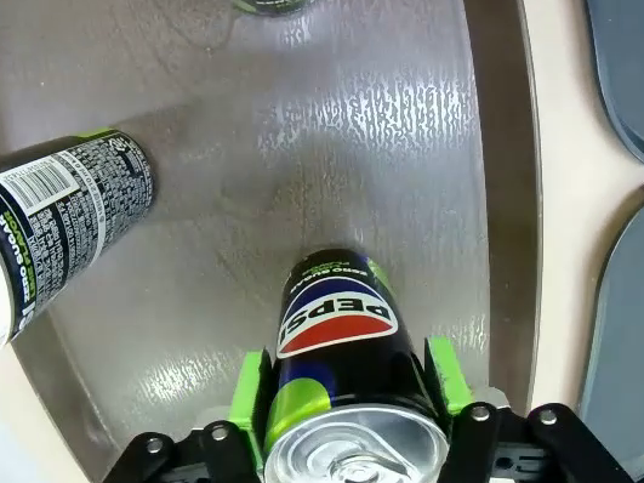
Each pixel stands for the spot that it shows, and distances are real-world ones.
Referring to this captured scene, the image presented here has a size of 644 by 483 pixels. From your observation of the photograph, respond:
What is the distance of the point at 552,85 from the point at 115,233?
208mm

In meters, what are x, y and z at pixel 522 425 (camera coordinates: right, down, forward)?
(0.050, 0.046, 0.096)

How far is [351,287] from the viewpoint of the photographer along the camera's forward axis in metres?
0.16

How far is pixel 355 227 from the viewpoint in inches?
8.12

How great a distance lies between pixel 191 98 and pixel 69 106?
2.55 inches

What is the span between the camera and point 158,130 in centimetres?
18.9

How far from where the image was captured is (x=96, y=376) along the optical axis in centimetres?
23.6

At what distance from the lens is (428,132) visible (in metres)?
0.19

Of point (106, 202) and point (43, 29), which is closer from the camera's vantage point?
point (106, 202)

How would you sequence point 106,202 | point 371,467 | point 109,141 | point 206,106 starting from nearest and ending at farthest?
point 371,467 → point 106,202 → point 109,141 → point 206,106

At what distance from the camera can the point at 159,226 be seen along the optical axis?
0.20 m

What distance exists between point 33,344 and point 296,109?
19.9cm

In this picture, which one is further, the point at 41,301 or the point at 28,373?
the point at 28,373

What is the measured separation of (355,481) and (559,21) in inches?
8.46

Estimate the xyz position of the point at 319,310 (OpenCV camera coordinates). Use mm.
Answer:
(-1, 23, 146)

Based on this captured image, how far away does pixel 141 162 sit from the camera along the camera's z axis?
7.05 inches

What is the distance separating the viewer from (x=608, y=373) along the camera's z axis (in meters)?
0.24

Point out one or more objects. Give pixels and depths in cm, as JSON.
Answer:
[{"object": "upright can", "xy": [336, 339], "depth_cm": 12.8}]
